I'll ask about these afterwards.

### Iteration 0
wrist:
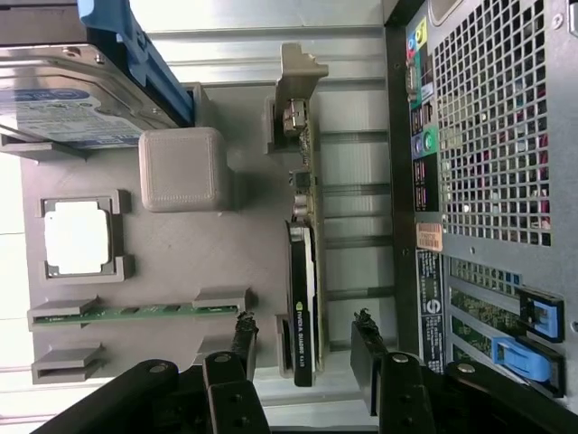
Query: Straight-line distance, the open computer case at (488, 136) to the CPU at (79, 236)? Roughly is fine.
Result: 0.26m or so.
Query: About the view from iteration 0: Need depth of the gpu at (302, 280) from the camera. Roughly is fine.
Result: Approximately 0.19m.
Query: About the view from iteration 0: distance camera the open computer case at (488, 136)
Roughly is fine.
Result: Approximately 0.17m.

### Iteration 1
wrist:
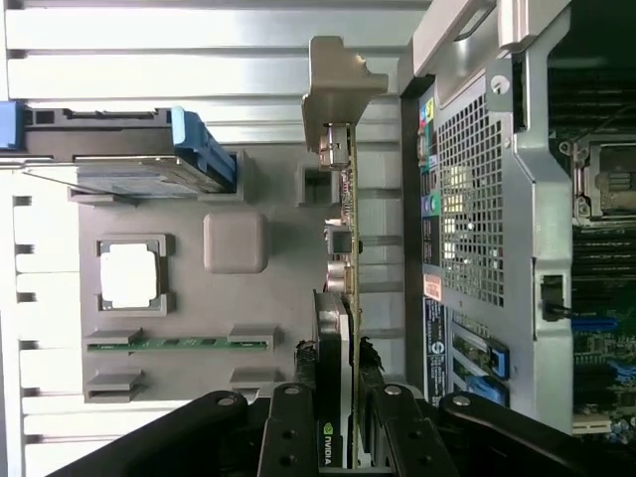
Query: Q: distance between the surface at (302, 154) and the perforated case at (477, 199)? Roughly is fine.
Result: Somewhere around 0.16m.

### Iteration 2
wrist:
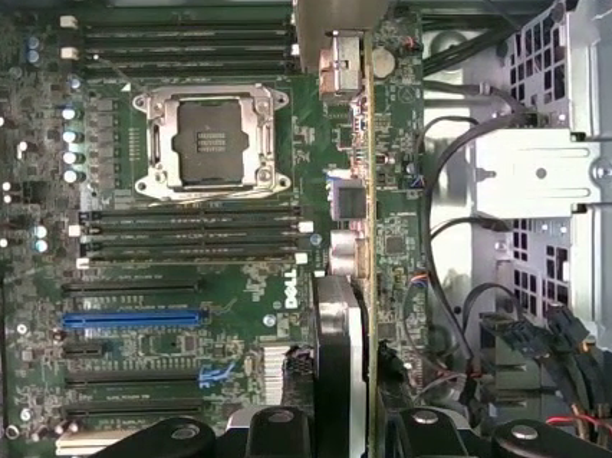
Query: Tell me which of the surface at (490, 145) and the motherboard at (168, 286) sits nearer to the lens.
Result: It's the surface at (490, 145).
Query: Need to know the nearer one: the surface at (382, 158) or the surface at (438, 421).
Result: The surface at (438, 421) is in front.
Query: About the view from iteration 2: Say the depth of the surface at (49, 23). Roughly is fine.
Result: The depth is 0.37m.
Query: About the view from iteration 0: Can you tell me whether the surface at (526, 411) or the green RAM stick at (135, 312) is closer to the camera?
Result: The surface at (526, 411) is nearer.

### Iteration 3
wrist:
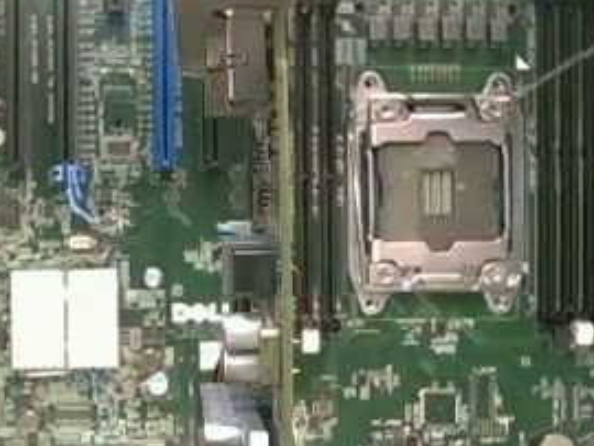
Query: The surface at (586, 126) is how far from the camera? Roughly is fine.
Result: Maybe 0.39m.

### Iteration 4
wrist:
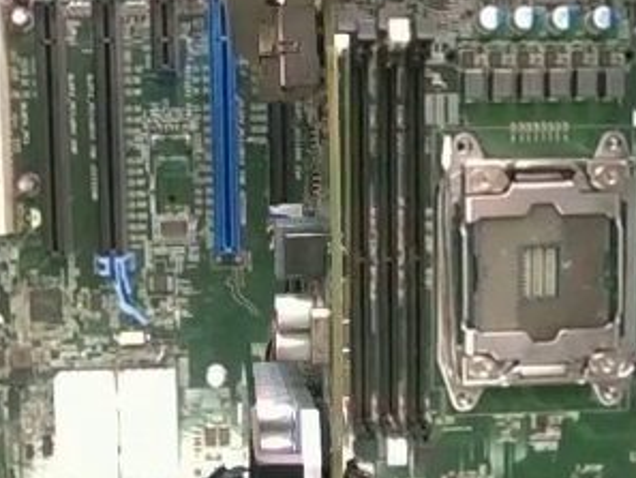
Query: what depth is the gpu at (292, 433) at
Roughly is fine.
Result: Close to 0.14m.
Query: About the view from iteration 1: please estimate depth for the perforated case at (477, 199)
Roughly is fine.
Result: Its depth is about 0.22m.
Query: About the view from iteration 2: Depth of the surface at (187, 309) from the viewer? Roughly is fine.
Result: Looks like 0.38m.

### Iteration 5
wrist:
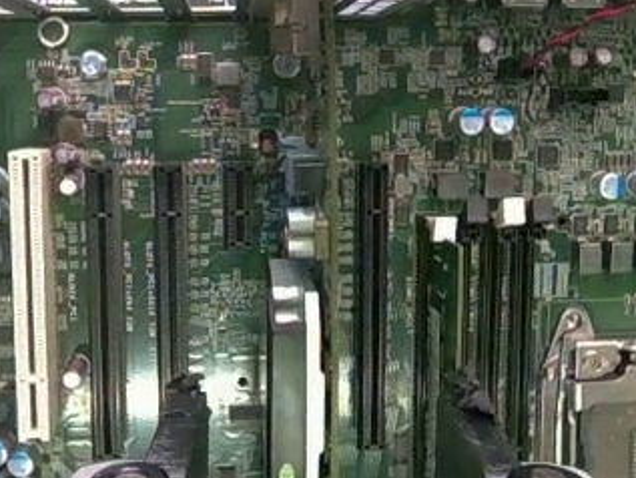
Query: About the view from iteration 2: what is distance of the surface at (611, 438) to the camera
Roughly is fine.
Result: About 0.30m.
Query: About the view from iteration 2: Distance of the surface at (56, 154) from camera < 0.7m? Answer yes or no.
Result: yes
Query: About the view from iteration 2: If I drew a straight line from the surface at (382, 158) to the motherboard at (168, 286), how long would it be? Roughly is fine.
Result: About 0.17m apart.
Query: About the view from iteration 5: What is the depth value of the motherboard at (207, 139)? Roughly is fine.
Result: About 0.24m.
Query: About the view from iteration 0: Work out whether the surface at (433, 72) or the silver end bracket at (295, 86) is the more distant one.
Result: Farther: the surface at (433, 72)
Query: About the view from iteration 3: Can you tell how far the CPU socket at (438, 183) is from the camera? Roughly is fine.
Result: It's 0.38m away.
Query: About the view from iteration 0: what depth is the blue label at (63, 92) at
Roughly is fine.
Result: Maybe 0.14m.
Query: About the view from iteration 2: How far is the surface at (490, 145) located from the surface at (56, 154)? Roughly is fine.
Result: It's about 0.28m.
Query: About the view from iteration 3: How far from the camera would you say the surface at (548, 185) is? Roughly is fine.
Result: 0.39m or so.
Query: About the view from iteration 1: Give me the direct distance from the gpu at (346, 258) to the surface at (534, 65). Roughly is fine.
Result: Close to 0.13m.
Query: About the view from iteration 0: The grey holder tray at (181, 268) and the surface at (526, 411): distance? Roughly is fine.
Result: It comes to 0.23m.
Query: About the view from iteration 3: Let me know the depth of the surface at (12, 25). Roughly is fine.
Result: That's 0.35m.
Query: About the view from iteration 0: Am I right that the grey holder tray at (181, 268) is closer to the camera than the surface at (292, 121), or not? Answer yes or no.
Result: no
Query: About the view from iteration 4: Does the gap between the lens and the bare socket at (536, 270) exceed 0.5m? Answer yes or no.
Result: no
